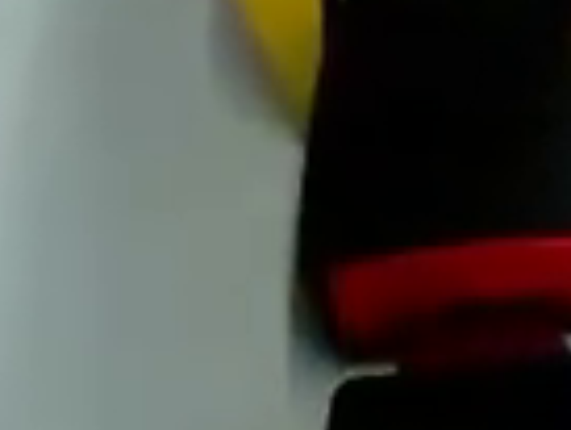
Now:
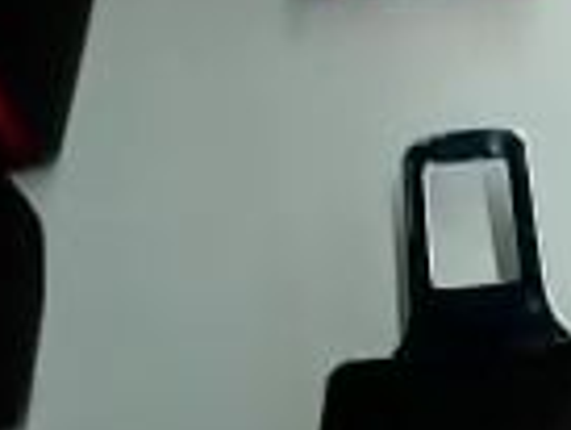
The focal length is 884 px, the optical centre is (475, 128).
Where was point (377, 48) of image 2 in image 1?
out of view
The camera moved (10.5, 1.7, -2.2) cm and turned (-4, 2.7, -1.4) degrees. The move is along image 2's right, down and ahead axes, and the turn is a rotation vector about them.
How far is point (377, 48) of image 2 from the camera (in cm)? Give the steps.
Match in image 1: out of view, so can't triangulate
Depth ≈ 18.2 cm
